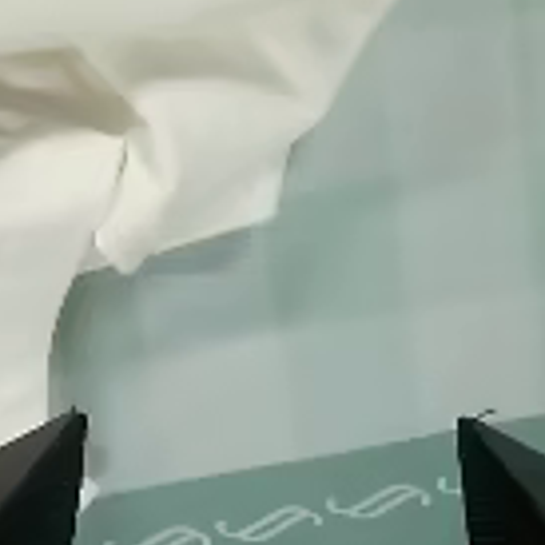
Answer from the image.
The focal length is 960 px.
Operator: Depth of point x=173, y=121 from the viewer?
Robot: 10.2 in
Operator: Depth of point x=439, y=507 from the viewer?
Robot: 11.4 in
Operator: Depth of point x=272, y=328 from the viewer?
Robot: 10.8 in
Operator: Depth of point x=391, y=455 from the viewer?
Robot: 11.2 in
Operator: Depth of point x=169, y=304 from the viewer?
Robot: 10.6 in
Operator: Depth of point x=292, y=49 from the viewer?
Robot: 10.2 in
